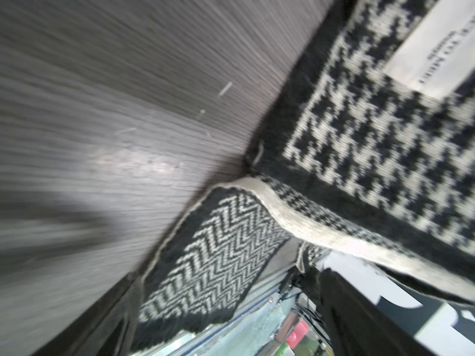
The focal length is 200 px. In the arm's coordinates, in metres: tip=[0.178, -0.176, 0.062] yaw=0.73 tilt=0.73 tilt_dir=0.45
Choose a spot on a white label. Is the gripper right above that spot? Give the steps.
White label: at (447, 45)
Going straight down, the gripper lands at: (175, 219)
Gap right in the picture ~ 0.170 m
Gap up in the picture ~ 0.082 m
Picture right, in the arm's axes = (cos(yaw), sin(yaw)) = (cos(0.73), sin(0.73)) = (0.745, 0.667)
Picture up, in the arm's axes = (-sin(yaw), cos(yaw)) = (-0.667, 0.745)
Move = gap right * picture right + gap up * picture up = 0.170 * (0.745, 0.667) + 0.082 * (-0.667, 0.745) = (0.072, 0.174) m
New position = tip + move = (0.178, -0.176) + (0.072, 0.174) = (0.250, -0.002) m
Length of the move = sqrt(0.072**2 + 0.174**2) = 0.188 m
Lined up (within 0.02 m)? 0.188 >= 0.02, so no
